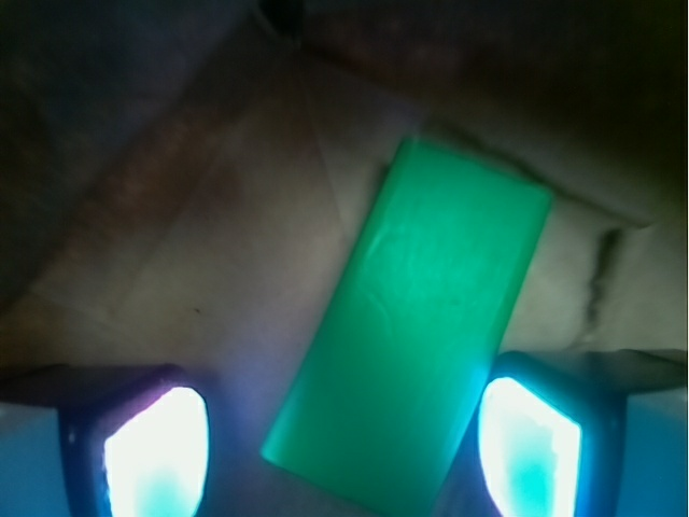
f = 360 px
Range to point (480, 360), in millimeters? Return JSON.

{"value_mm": 80}

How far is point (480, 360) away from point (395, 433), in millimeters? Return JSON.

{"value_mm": 26}

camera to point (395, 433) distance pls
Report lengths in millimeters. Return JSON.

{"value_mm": 80}

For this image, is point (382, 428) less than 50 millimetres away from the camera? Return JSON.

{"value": false}

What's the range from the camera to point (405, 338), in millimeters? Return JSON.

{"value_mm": 82}

